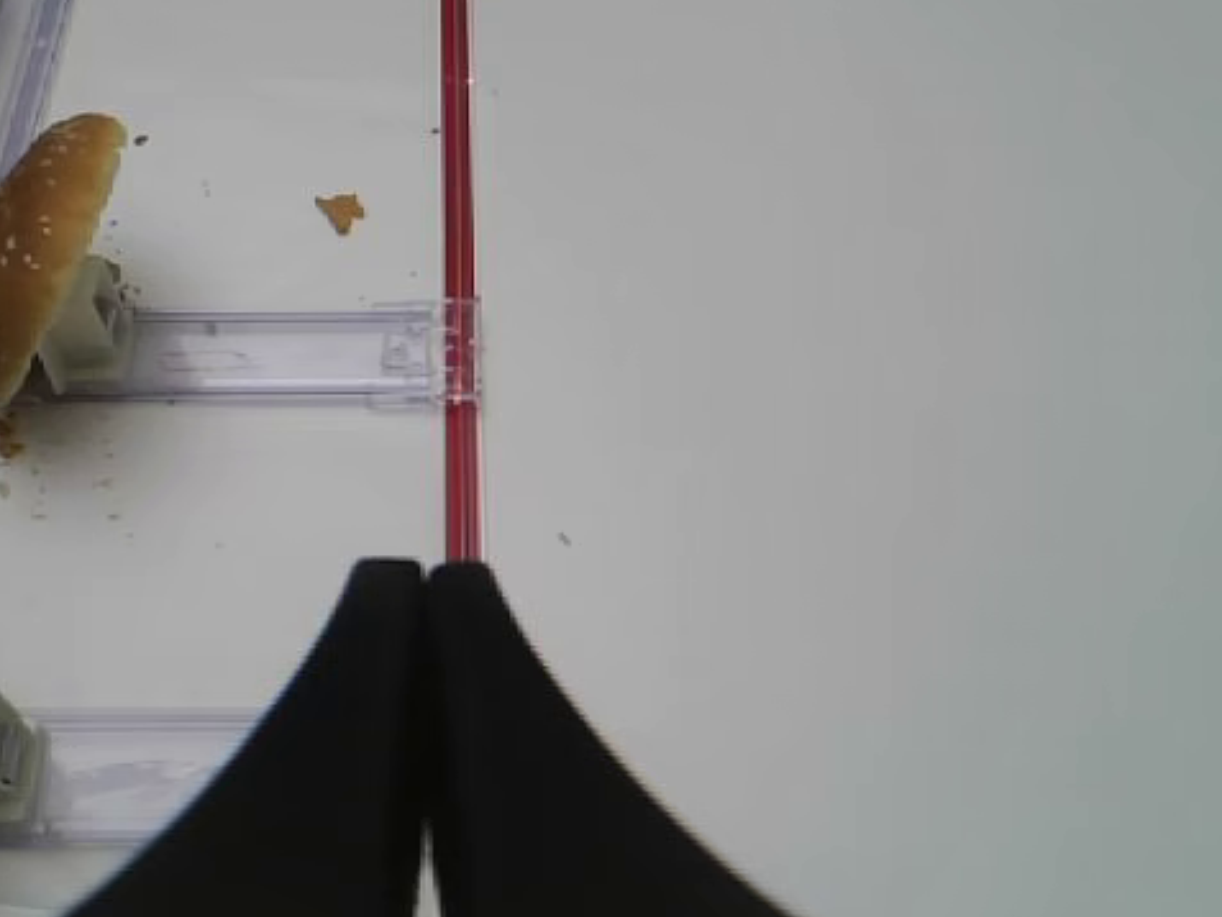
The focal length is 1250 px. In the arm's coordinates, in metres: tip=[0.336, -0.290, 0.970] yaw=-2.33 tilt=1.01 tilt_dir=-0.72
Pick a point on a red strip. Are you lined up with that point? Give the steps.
Red strip: at (459, 226)
Spot straight below the gripper: below the picture
Error right in the picture ≈ -0.001 m
Error up in the picture ≈ 0.242 m
Picture right, in the arm's axes = (cos(yaw), sin(yaw)) = (cos(-2.33), sin(-2.33)) = (-0.688, -0.725)
Picture up, in the arm's axes = (-sin(yaw), cos(yaw)) = (0.725, -0.688)
Move = error right · picture right + error up · picture up = -0.001 · (-0.688, -0.725) + 0.242 · (0.725, -0.688) = (0.176, -0.166) m
Goal = tip + move = (0.336, -0.290) + (0.176, -0.166) = (0.512, -0.456) m
Distance to move = √(0.176² + (-0.166)²) = 0.242 m
Lined up (within 0.02 m)? 0.242 ≥ 0.02, so no
